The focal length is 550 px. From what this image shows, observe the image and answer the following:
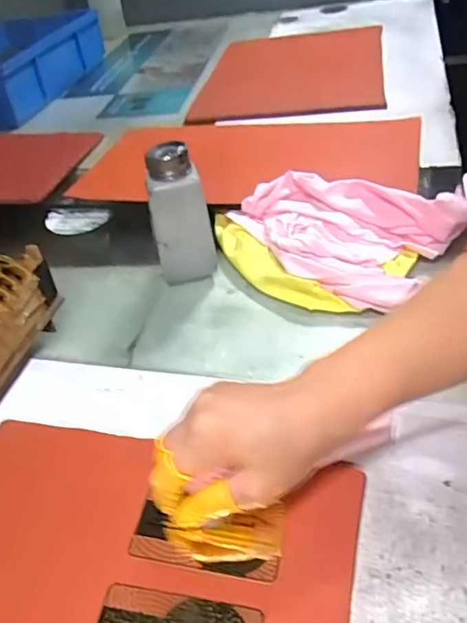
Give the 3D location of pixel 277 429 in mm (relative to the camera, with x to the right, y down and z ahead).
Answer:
(24, 64, 304)

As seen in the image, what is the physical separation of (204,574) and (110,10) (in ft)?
4.588

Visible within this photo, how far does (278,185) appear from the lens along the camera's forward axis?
1.908 feet

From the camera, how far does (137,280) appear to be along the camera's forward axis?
56.9cm

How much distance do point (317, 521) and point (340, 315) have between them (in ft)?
0.646

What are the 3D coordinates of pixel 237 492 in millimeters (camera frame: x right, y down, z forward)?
(2, 99, 306)

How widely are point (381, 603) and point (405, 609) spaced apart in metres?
0.012

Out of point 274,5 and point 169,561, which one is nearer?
point 169,561

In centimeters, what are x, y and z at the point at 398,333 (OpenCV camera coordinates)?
(9.5, 1.3, 32.6)

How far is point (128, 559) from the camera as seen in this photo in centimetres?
31.7

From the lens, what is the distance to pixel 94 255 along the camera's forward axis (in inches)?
25.79

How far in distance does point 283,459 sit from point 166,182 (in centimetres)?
27.4

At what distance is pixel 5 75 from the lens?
83.5 cm

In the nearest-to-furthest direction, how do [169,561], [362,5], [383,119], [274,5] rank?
[169,561], [383,119], [362,5], [274,5]

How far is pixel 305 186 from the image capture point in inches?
22.38

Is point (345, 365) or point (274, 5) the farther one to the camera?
point (274, 5)

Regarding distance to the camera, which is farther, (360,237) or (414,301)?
(360,237)

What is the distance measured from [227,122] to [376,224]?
0.330m

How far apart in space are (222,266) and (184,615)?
339 mm

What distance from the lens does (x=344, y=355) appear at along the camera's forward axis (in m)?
0.326

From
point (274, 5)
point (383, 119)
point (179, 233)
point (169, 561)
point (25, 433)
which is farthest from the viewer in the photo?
point (274, 5)

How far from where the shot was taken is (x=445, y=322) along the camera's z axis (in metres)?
0.324

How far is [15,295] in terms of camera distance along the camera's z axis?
17.66 inches
